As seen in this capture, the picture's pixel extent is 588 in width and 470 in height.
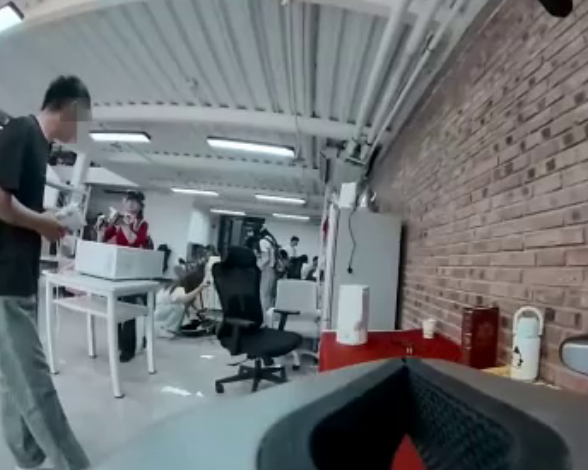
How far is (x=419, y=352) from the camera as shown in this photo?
0.913m

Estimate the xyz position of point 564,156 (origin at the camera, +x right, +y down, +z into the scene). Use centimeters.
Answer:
(73.7, -24.1, 44.1)

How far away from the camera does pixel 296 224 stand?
483.6 cm

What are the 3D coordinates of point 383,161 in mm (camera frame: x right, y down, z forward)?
(1058, -926, 2990)

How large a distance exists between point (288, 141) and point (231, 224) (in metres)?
1.921

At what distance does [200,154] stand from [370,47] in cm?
381.5

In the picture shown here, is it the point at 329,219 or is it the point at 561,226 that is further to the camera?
the point at 329,219

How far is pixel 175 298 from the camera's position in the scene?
3295mm

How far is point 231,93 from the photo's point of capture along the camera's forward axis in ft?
9.997

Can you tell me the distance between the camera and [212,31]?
6.798ft

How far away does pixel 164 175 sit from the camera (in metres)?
5.195

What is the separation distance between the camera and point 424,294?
141.4 cm

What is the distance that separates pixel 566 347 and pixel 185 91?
3867 millimetres

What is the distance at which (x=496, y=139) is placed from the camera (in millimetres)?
790

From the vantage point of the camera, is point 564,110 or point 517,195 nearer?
point 564,110

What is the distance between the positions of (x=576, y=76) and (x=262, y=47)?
247.1 cm

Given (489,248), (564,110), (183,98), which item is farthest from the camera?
(183,98)

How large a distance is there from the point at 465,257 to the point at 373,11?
5.408ft

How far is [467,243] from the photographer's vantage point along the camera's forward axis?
0.972m

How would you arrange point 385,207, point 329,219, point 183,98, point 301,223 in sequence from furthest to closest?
point 301,223 → point 183,98 → point 385,207 → point 329,219

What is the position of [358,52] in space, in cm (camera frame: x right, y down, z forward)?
(44.4, -162.3, 197.6)

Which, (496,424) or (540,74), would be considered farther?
(540,74)

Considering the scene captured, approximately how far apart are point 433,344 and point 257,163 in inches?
160.24
